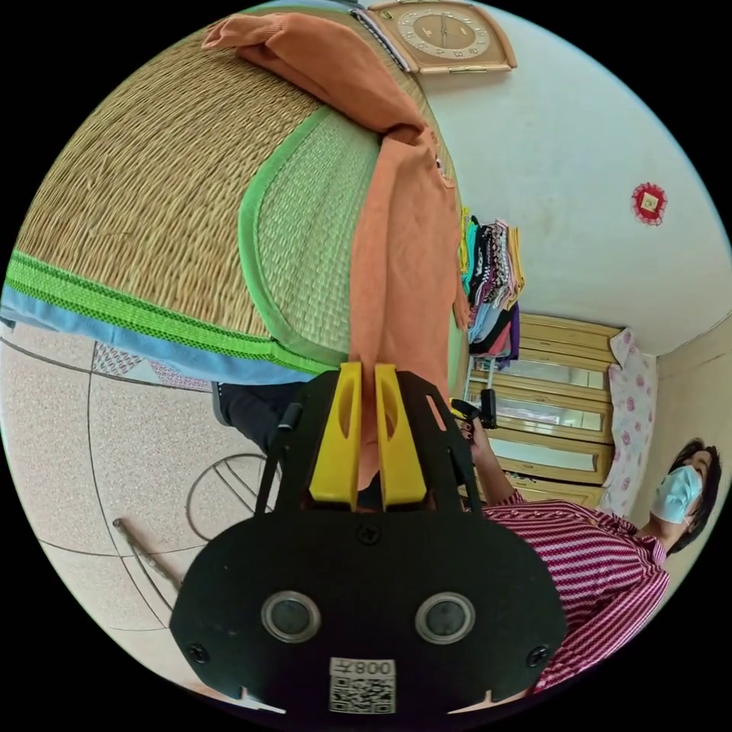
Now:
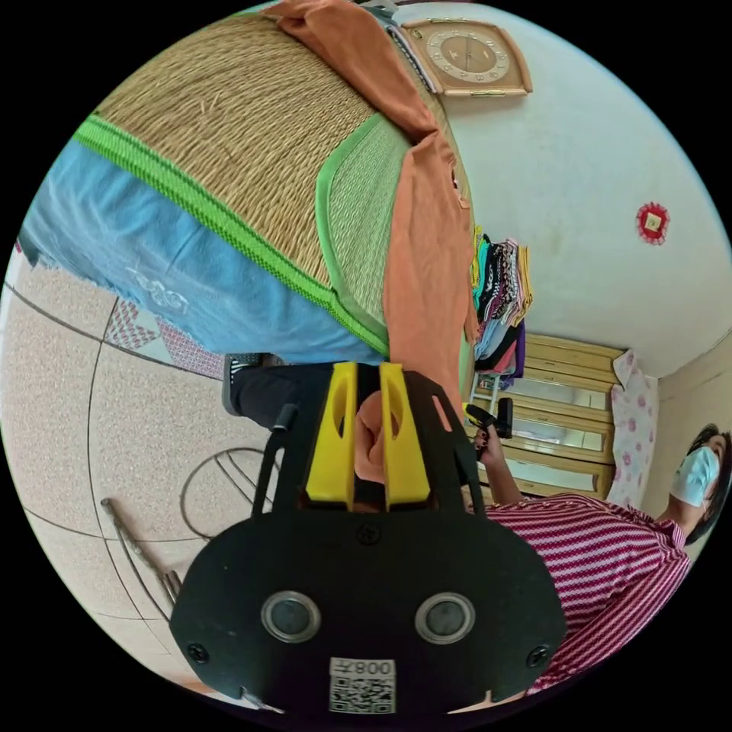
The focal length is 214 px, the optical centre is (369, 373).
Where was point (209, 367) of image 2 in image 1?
[196, 381]
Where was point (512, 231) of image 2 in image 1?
[500, 211]
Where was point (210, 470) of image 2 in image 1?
[211, 479]
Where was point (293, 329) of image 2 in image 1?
[245, 375]
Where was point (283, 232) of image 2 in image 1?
[201, 295]
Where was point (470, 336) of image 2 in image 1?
[461, 322]
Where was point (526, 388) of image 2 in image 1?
[522, 369]
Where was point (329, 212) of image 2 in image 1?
[257, 248]
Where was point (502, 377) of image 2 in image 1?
[498, 359]
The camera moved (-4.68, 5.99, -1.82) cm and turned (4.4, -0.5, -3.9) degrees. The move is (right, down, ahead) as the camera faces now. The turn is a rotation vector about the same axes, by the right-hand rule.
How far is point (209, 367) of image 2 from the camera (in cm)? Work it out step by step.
Match in image 1: (196, 381)
Lens distortion: too large to triangulate
Depth ≈ 67.6 cm
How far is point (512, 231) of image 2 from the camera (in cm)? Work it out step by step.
Match in image 1: (500, 211)
Lens distortion: too large to triangulate
Depth ≈ 102.6 cm
